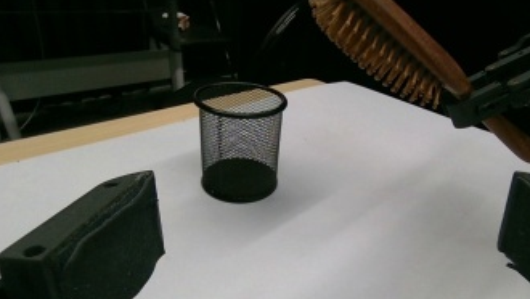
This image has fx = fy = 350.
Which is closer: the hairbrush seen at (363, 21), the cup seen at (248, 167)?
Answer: the hairbrush
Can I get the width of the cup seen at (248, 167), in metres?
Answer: 0.074 metres
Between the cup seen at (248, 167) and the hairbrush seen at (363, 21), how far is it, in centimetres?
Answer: 17.3 centimetres
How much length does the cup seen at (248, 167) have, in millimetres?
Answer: 128 millimetres
